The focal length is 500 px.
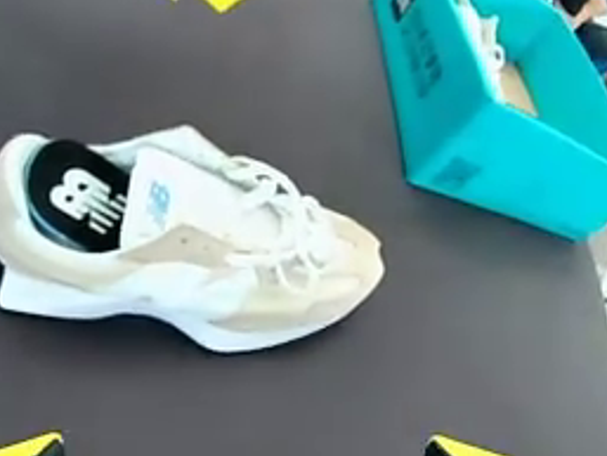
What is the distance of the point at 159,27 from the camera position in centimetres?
49.2

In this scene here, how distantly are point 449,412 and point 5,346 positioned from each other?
0.361m

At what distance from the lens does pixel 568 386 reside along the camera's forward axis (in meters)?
0.484

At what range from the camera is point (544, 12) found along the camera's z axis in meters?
0.701

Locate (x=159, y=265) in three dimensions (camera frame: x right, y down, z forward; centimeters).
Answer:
(-8.0, 2.1, 26.8)

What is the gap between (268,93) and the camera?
1.645ft

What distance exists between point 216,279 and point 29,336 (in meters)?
0.139

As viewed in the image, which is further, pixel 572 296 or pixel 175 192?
pixel 572 296

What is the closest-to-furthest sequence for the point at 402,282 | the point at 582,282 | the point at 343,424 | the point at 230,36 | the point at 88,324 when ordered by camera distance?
the point at 88,324 < the point at 343,424 < the point at 402,282 < the point at 230,36 < the point at 582,282

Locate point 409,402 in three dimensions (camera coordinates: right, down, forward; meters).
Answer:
(0.091, 0.144, 0.392)

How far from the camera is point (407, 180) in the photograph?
1.706ft

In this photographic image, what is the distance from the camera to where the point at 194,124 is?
0.442 metres

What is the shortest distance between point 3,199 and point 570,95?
74.1cm

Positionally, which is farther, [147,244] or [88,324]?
[88,324]

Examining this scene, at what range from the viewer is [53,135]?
0.376m

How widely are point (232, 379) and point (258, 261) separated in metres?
0.100

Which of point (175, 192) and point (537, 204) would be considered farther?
point (537, 204)

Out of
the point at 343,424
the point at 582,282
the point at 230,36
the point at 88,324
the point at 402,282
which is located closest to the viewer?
the point at 88,324

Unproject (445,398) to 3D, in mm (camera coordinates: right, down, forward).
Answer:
(128, 147, 408)

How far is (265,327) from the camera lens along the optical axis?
1.091ft

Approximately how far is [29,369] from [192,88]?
30.2 centimetres

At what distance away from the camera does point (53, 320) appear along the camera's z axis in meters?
0.307

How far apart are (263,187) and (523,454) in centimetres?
35.5
